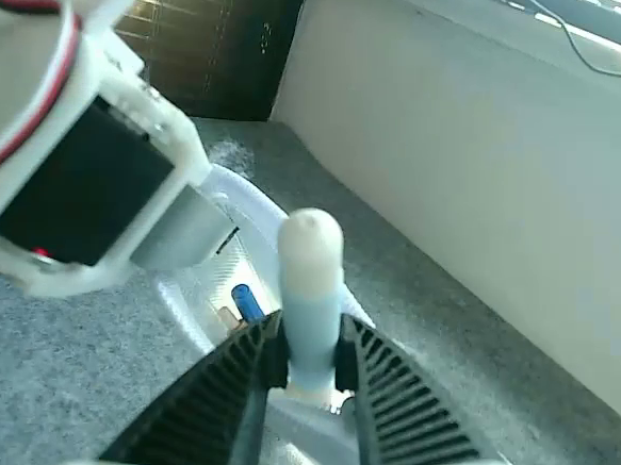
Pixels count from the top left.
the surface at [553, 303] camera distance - 55 cm
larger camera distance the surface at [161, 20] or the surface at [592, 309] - The surface at [161, 20]
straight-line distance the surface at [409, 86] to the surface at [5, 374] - 55 cm
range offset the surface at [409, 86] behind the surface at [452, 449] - 57 cm
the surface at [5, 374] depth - 32 cm
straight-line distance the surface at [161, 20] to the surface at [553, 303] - 62 cm
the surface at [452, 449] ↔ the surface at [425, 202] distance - 60 cm
